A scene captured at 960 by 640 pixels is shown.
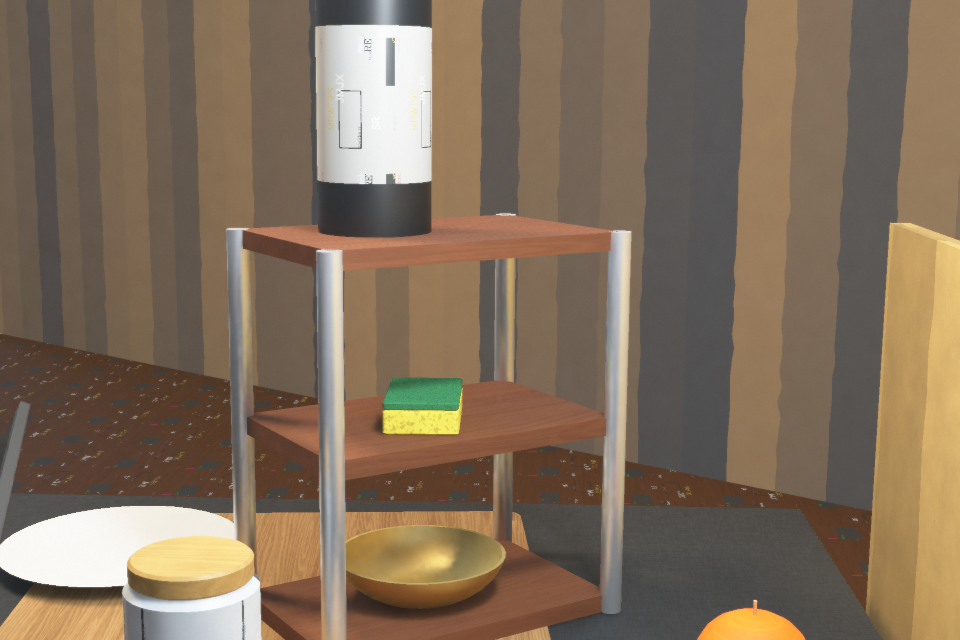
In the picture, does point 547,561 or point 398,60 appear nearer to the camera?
point 398,60

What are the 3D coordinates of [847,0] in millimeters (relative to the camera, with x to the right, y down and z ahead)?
(902, -784, 3229)

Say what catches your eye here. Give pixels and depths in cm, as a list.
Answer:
- sponge [422, 406]: 99.6 cm
- jar [192, 591]: 79.0 cm

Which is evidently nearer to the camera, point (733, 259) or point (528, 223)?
point (528, 223)

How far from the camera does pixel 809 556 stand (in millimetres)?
1225

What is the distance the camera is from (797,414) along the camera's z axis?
3.458m

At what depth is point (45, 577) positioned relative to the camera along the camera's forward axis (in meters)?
1.119

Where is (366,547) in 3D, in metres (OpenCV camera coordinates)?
(-0.097, 0.193, 1.119)

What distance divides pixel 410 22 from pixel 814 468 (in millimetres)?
2718

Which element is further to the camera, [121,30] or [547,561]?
[121,30]

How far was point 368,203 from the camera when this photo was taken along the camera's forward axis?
38.54 inches

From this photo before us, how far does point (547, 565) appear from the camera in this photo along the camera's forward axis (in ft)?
3.778

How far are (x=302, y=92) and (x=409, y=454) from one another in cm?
357.5

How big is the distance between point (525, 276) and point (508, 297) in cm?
276.3

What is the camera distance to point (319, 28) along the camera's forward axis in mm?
979

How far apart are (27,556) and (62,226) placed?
4.357 m

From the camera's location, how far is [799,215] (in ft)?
11.090

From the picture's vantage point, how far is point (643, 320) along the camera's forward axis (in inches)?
145.87
